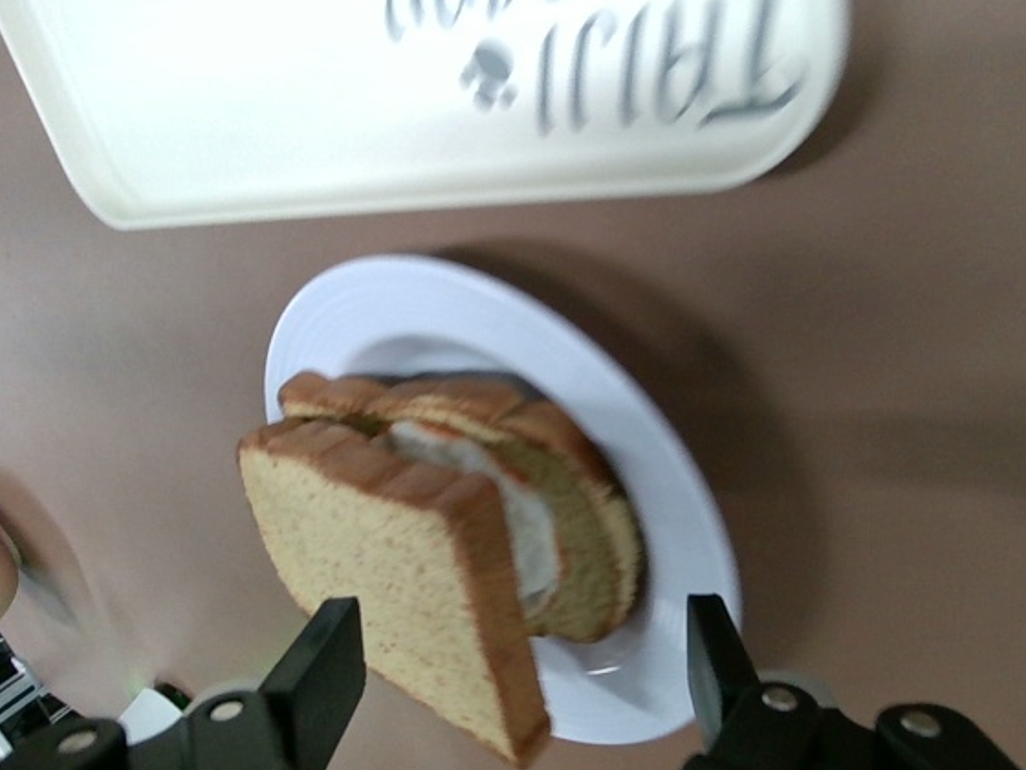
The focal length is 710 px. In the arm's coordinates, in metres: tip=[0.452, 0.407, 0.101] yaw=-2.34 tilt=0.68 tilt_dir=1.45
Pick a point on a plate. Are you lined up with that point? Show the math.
Plate: at (665, 473)
Spot straight below the gripper: (657, 462)
Offset right in the picture ≈ 0.002 m
Offset up in the picture ≈ -0.004 m
Picture right, in the arm's axes = (cos(yaw), sin(yaw)) = (cos(-2.34), sin(-2.34)) = (-0.696, -0.718)
Picture up, in the arm's axes = (-sin(yaw), cos(yaw)) = (0.718, -0.696)
Move = offset right × picture right + offset up × picture up = 0.002 × (-0.696, -0.718) + (-0.004) × (0.718, -0.696) = (-0.004, 0.001) m
New position = tip + move = (0.452, 0.407) + (-0.004, 0.001) = (0.448, 0.408) m
Distance to move = √((-0.004)² + 0.001²) = 0.004 m
Lined up (within 0.02 m)? 0.004 < 0.02, so yes
